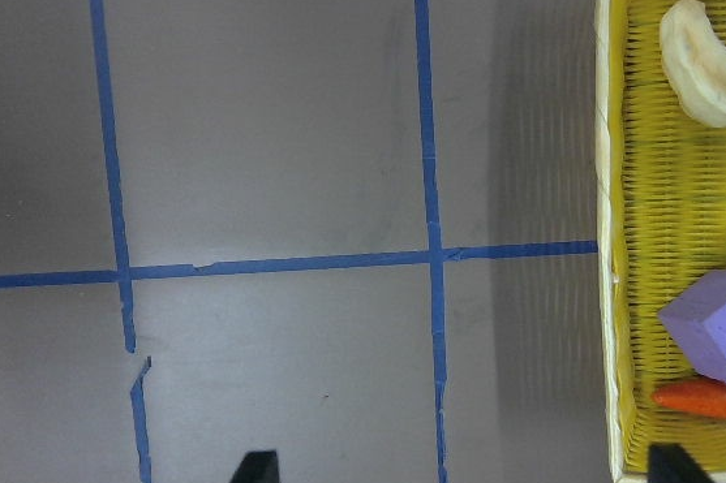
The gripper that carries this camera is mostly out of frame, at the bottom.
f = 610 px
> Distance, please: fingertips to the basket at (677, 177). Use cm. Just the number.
37.1
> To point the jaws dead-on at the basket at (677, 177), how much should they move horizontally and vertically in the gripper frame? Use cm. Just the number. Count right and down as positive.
[18.5, -7.7]
